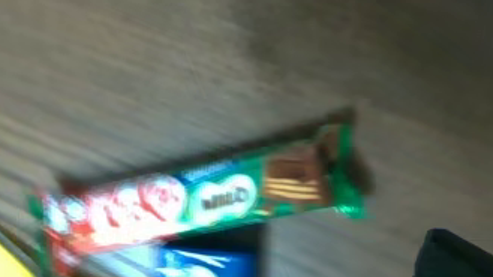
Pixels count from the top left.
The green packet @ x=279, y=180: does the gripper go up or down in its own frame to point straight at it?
down
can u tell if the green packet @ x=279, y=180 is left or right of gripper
right
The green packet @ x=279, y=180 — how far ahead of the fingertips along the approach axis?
approx. 82 millimeters
